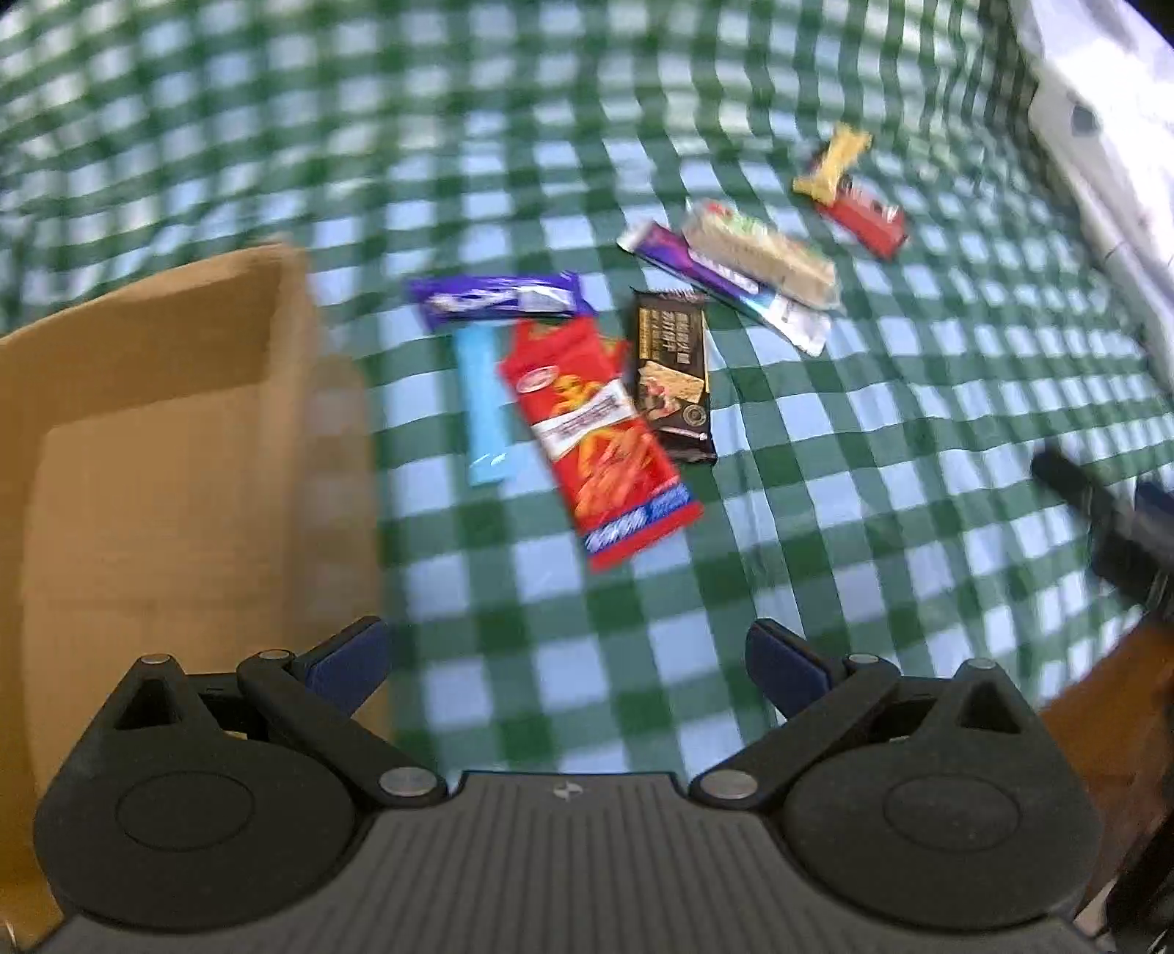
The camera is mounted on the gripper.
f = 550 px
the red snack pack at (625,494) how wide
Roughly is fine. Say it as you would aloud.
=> Fifty-six millimetres
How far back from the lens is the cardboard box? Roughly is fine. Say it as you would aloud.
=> Two hundred sixty-three millimetres
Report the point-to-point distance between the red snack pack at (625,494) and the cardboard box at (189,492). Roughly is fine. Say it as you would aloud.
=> Two hundred fifty-four millimetres
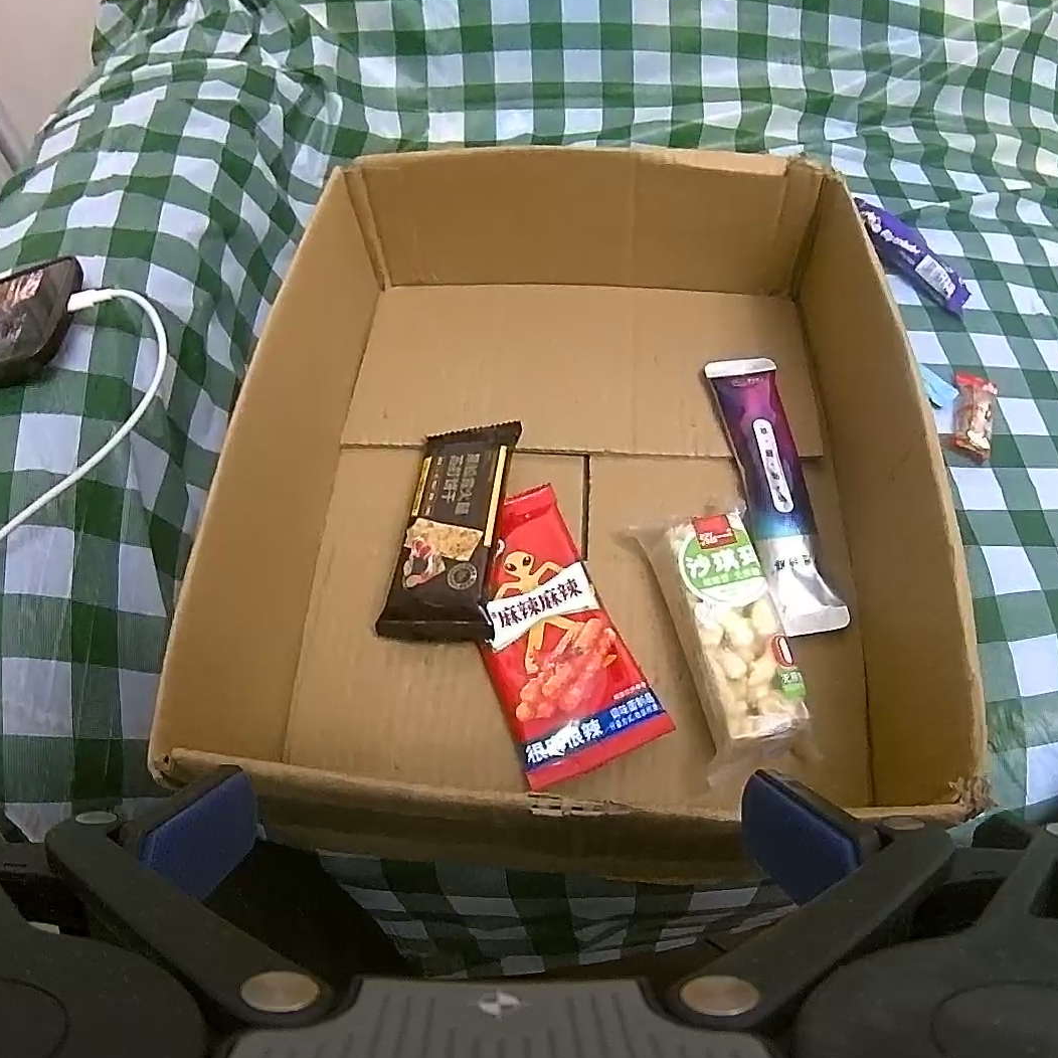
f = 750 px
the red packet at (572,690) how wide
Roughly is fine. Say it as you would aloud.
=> Fifty-seven millimetres
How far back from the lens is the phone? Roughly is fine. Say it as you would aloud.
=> Two hundred eighty-eight millimetres
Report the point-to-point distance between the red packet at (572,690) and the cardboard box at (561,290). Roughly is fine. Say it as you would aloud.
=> Two hundred sixty-one millimetres
